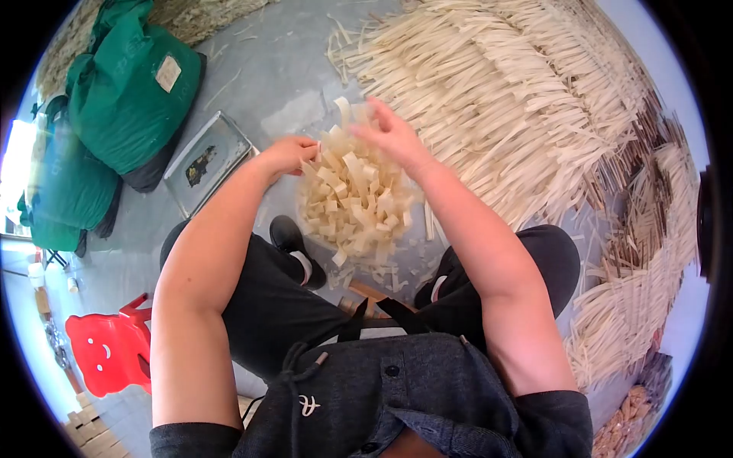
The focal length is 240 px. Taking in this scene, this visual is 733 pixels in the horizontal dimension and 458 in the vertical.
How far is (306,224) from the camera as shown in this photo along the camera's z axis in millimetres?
379

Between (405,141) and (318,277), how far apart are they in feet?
1.62

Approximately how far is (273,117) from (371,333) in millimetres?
778

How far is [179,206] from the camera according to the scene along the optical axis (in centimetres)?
62.0

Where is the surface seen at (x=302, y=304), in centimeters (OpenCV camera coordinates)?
(-8.9, 12.6, 35.0)

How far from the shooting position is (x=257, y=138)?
0.76 meters

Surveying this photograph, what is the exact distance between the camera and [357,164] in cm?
33.7

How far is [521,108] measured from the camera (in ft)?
1.83

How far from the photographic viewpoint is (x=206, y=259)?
20.4cm

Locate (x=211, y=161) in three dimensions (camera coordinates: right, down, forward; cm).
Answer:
(-48.1, -20.7, 63.7)

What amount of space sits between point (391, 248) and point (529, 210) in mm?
635

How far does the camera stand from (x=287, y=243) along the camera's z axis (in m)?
0.63

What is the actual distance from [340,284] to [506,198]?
0.62 m

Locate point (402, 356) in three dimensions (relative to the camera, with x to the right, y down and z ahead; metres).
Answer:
(0.045, 0.136, 0.211)

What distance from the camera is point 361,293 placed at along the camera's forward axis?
70.1 cm

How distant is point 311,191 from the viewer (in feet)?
1.31
